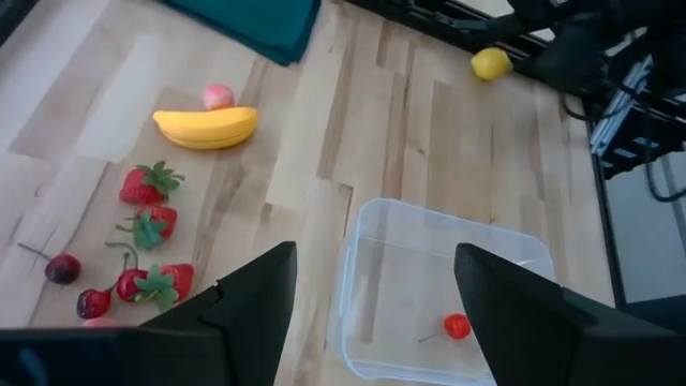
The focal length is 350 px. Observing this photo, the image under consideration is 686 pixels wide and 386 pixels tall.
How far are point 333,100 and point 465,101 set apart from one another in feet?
0.646

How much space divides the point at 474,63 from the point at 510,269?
19.62 inches

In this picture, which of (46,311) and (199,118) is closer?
(46,311)

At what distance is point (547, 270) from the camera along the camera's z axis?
16.56 inches

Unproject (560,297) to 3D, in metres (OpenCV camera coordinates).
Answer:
(0.043, 0.020, 0.070)

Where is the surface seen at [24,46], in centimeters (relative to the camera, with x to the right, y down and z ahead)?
(-30.7, -14.3, 32.8)

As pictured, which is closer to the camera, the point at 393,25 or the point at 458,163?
the point at 458,163

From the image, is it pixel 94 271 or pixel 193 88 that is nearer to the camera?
pixel 94 271

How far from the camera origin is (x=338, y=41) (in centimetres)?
45.5

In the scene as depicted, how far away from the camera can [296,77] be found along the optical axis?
0.413m

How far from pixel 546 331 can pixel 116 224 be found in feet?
1.083

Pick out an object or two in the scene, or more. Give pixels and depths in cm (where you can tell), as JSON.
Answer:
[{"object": "yellow lemon", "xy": [492, 64], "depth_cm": 49.7}, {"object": "clear tupperware", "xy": [450, 290]}, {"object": "banana", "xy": [206, 124], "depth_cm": 32.4}]

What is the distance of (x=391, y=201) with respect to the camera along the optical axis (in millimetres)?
391

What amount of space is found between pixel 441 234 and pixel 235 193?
0.228 m

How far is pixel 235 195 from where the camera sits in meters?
0.339

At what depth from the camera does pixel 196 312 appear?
2.47 inches

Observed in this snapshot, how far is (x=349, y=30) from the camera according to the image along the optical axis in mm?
469

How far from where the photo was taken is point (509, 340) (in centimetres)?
7.7
